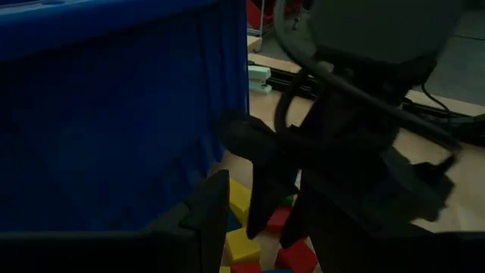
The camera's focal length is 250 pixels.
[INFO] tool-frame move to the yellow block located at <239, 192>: 16 mm left, 110 mm down, 163 mm forward
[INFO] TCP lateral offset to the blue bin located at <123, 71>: 85 mm left
